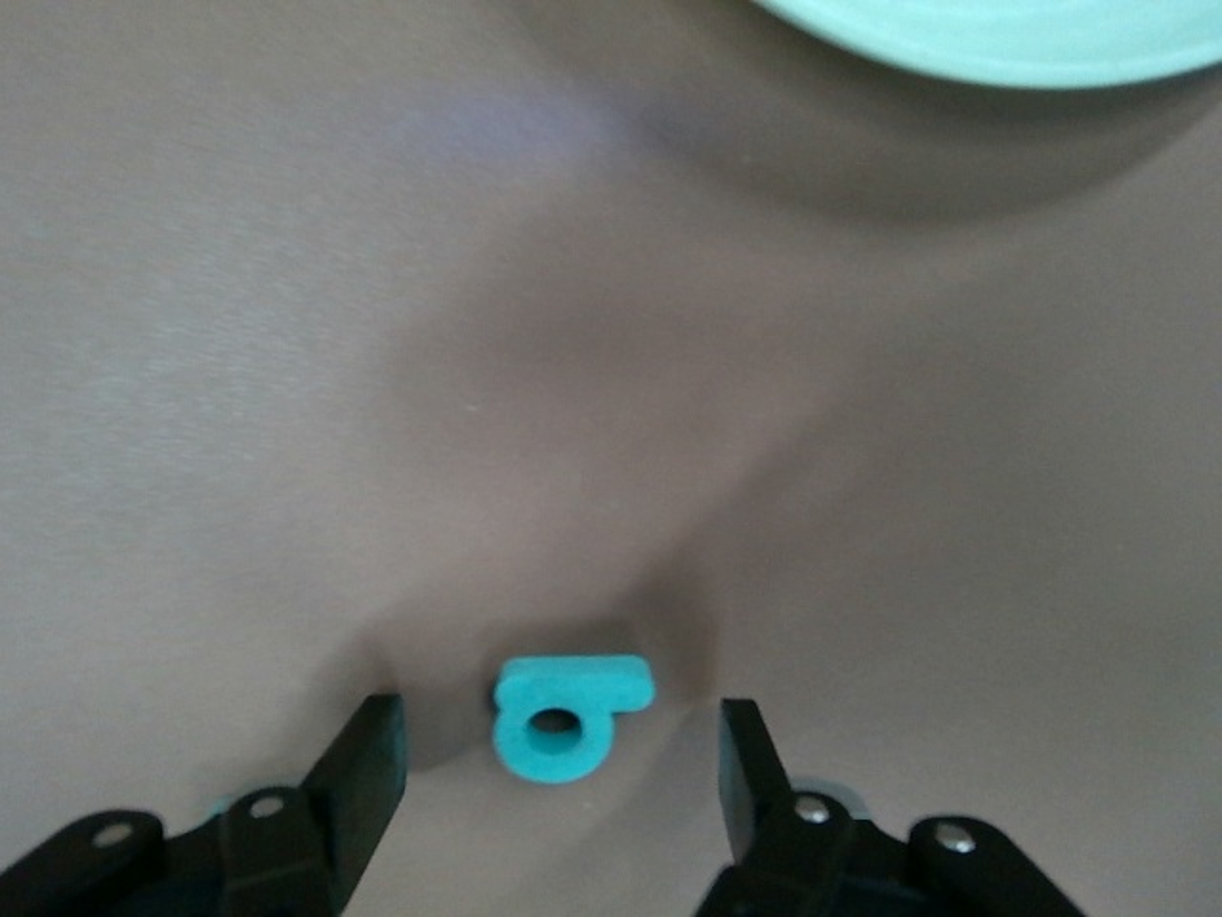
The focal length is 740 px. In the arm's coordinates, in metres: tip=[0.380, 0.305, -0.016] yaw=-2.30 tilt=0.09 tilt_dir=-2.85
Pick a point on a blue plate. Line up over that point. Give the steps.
Blue plate: pixel (995, 42)
Spot straight below the gripper: (567, 730)
Gap right in the picture ≈ 0.076 m
Gap up in the picture ≈ 0.135 m
Picture right, in the arm's axes = (cos(yaw), sin(yaw)) = (cos(-2.30), sin(-2.30)) = (-0.666, -0.746)
Picture up, in the arm's axes = (-sin(yaw), cos(yaw)) = (0.746, -0.666)
Move = gap right * picture right + gap up * picture up = 0.076 * (-0.666, -0.746) + 0.135 * (0.746, -0.666) = (0.050, -0.147) m
Goal = tip + move = (0.380, 0.305) + (0.050, -0.147) = (0.430, 0.158) m
Distance to move = sqrt(0.050^2 + (-0.147)^2) = 0.155 m
Lined up before moving (within 0.02 m)? 0.155 >= 0.02, so no
